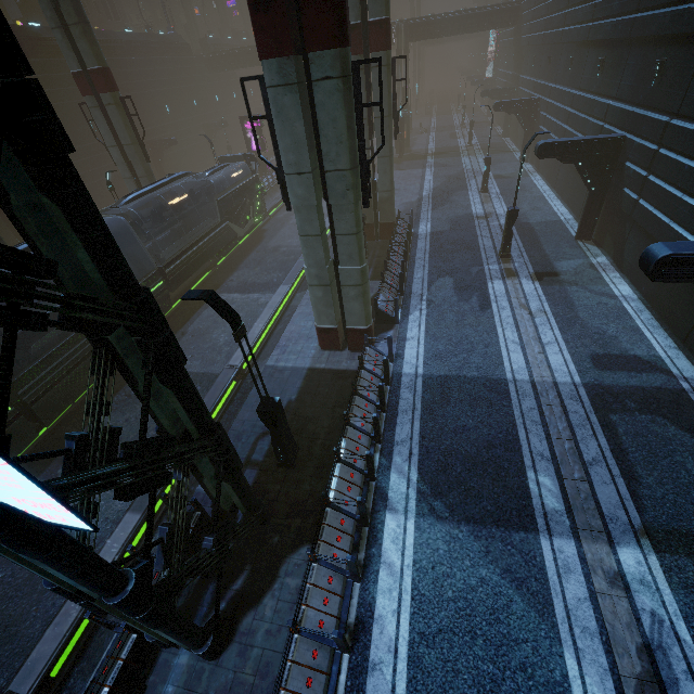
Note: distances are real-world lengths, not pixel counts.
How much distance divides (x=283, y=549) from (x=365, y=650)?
268cm

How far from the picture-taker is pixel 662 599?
6828mm

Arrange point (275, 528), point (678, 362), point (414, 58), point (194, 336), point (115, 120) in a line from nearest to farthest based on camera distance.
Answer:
1. point (275, 528)
2. point (678, 362)
3. point (194, 336)
4. point (115, 120)
5. point (414, 58)

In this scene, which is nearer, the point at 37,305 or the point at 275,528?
the point at 37,305

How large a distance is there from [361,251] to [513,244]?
12.4 metres

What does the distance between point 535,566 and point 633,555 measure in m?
2.10

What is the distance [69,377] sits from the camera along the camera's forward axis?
43.1ft

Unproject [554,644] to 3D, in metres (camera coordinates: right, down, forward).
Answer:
(3.89, 5.57, 6.49)

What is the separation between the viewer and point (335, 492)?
8.54 metres

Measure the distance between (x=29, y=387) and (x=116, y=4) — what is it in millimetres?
59066

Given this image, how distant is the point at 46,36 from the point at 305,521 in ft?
140

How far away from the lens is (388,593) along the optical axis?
7.41 m

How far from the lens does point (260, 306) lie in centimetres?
1947

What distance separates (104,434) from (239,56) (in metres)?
57.4

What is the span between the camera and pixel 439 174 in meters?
32.4

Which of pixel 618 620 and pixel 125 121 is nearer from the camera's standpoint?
pixel 618 620

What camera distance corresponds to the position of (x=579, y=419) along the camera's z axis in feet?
33.5

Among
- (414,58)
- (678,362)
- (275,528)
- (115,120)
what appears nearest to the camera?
(275,528)

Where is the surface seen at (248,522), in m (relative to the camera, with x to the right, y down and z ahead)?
(-2.26, 4.04, 8.01)

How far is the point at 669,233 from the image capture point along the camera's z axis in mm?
12570

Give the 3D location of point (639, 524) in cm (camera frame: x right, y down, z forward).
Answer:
(665, 403, 789)

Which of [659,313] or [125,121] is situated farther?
[125,121]

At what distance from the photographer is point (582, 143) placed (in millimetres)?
16156
